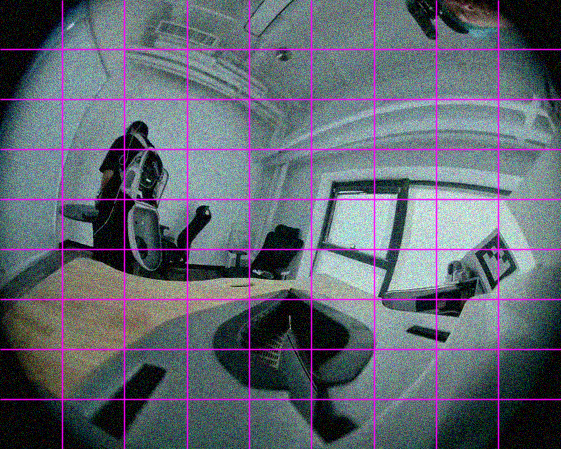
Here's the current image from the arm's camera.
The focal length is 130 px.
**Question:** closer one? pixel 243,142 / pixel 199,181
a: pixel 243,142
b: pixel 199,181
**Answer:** b

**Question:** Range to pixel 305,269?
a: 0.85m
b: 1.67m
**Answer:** b

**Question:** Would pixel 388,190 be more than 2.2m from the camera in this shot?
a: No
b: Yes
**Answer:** a

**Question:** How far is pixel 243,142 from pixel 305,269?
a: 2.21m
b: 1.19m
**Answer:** a

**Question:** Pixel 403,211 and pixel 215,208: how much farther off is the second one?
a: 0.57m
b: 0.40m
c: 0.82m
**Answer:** c

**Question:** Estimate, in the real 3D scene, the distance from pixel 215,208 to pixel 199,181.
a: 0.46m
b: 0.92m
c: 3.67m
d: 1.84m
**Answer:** a

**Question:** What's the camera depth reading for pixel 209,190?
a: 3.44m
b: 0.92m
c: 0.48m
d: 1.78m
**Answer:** d

